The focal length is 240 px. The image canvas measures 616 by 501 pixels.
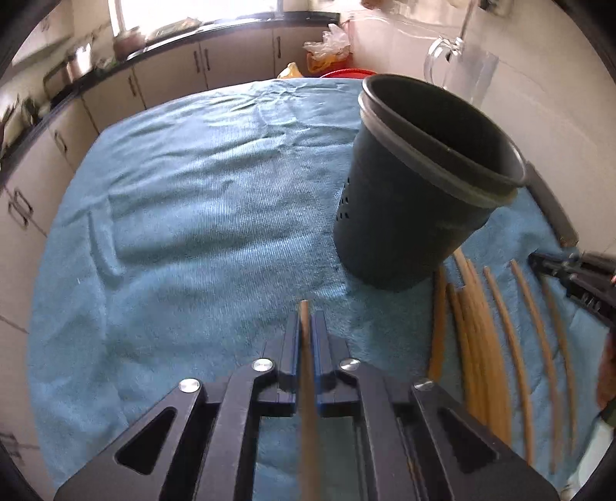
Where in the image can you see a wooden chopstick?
[306, 370]

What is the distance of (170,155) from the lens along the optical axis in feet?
0.660

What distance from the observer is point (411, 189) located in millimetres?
74

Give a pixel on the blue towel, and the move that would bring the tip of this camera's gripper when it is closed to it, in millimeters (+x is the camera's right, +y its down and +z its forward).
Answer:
(200, 200), offset (-83, -78, 39)

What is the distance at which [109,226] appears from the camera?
0.154m

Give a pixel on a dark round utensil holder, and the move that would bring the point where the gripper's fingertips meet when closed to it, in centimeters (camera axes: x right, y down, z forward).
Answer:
(416, 185), offset (3.7, -5.9, -5.9)

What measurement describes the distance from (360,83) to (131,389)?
0.481 meters

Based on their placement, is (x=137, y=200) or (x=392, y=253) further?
(x=137, y=200)

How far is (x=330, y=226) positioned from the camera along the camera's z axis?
161 millimetres

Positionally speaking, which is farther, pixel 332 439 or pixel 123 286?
pixel 123 286

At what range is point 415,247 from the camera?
97mm

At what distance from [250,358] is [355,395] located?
2.76 inches

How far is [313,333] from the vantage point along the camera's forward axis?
0.098 m

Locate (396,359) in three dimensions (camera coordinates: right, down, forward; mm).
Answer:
(51, 58, 119)

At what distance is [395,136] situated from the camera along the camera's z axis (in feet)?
0.212

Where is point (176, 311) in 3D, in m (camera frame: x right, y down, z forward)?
(-0.079, 0.033, 0.126)

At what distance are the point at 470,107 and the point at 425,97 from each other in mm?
26

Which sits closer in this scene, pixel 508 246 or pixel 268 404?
pixel 268 404

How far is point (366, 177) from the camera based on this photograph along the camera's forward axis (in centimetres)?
9.1

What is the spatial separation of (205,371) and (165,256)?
8.3 centimetres
